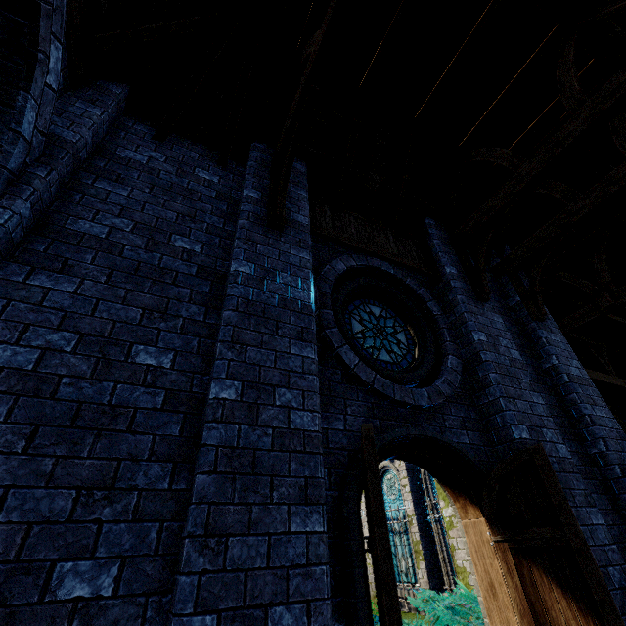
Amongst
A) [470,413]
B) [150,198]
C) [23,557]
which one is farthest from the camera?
[470,413]

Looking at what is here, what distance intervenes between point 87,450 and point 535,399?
5490 millimetres

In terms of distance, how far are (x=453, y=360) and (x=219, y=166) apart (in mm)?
4741

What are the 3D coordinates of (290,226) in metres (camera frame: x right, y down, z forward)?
(-0.31, -1.22, 4.42)

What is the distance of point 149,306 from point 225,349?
942 mm

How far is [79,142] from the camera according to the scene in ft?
11.8

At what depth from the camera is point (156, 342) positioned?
2.93m

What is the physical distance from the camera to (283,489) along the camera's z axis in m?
2.42

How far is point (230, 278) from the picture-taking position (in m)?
3.44

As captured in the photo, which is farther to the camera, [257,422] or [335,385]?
[335,385]

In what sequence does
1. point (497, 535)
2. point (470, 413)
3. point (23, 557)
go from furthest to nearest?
point (470, 413)
point (497, 535)
point (23, 557)

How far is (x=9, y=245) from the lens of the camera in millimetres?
2777

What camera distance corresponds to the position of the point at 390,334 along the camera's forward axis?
16.4ft

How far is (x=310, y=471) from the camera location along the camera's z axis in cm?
259

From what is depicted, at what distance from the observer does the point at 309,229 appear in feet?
15.2

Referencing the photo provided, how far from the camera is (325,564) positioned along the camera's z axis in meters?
2.26

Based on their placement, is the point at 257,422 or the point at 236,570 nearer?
the point at 236,570

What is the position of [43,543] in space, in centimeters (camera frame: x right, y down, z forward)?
(-166, 142, 192)

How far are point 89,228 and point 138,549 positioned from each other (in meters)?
3.01

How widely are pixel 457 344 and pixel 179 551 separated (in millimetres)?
4482

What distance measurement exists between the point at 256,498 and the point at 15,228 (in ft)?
10.3

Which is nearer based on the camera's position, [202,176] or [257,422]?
[257,422]

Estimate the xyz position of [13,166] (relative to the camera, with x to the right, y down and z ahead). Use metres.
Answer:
(-2.73, -1.33, 2.85)
